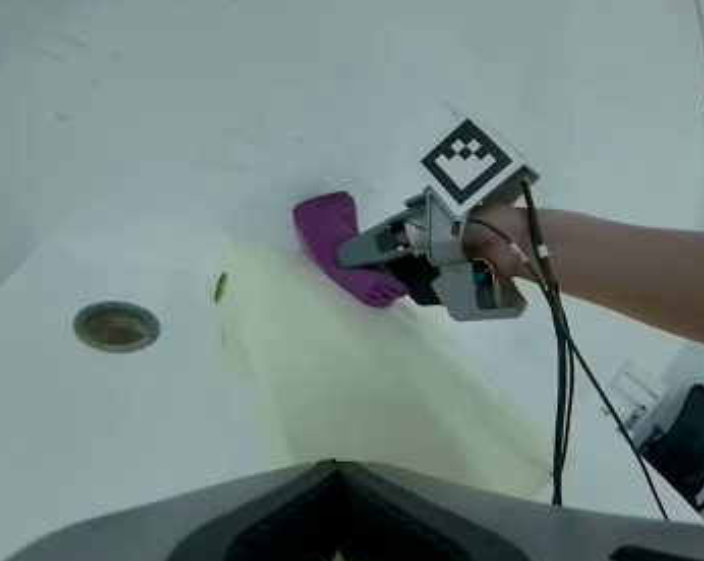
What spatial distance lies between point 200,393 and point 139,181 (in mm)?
216

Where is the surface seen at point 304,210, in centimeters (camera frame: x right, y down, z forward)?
(-5.3, -7.9, 34.1)

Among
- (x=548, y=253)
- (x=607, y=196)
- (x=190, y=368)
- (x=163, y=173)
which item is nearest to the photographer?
(x=190, y=368)

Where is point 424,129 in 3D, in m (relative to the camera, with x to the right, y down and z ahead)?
(0.092, -0.194, 0.374)

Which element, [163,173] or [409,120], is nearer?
[163,173]

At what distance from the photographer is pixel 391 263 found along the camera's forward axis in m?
0.314

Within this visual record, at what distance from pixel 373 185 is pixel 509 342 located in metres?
0.571

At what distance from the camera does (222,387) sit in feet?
0.678

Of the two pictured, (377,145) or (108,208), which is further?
(377,145)

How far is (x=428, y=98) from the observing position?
357 millimetres

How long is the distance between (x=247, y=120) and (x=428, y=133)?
0.223 metres

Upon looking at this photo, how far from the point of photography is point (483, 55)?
14.16 inches

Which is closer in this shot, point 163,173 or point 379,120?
point 163,173

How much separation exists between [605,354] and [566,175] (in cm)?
109.2

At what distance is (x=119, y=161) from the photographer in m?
0.244

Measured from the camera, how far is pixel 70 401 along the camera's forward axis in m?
0.135

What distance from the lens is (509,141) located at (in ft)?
1.449

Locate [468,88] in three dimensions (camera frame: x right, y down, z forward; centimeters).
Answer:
(15.6, -26.0, 37.4)

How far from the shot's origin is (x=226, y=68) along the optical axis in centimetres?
25.5

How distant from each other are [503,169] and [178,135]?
28.5 centimetres

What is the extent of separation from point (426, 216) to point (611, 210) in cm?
78.3

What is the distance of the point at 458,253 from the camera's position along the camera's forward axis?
0.774ft

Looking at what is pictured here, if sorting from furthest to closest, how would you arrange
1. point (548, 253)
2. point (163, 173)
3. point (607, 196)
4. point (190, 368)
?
point (607, 196) > point (163, 173) > point (548, 253) > point (190, 368)
